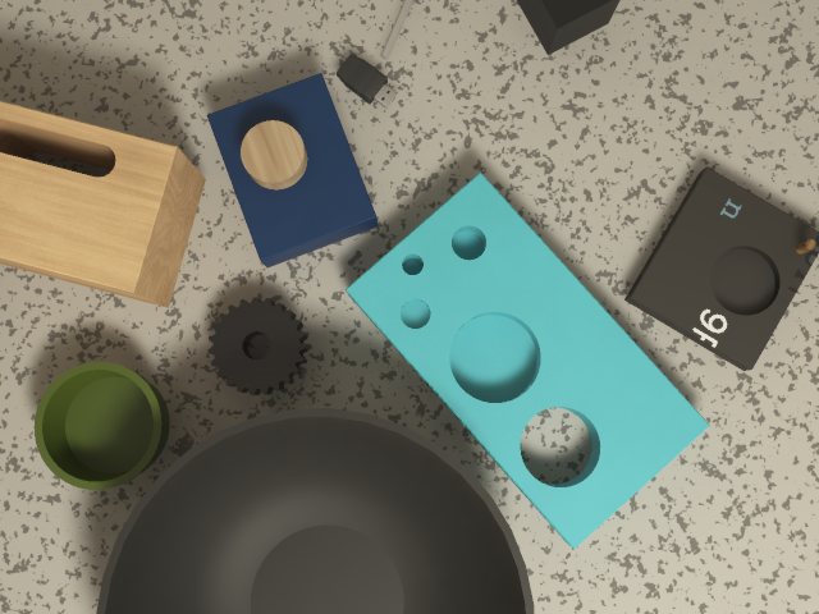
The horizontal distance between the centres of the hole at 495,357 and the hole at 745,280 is 0.106 m.
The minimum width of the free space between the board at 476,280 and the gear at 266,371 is 0.022 m.
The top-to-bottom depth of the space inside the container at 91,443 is 0.020 m.
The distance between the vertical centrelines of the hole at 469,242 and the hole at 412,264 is 0.024 m.
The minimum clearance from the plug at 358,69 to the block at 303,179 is 0.007 m.
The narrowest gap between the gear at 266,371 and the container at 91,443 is 0.024 m.
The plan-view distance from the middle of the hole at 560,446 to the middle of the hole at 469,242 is 0.087 m.
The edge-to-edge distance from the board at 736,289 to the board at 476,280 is 0.012 m.
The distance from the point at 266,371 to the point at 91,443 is 0.078 m.
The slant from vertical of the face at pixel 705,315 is 90 deg.
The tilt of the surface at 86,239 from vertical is 90 deg.
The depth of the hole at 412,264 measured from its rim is 0.009 m.
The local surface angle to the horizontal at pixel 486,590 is 56 deg.
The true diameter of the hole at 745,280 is 0.028 m.
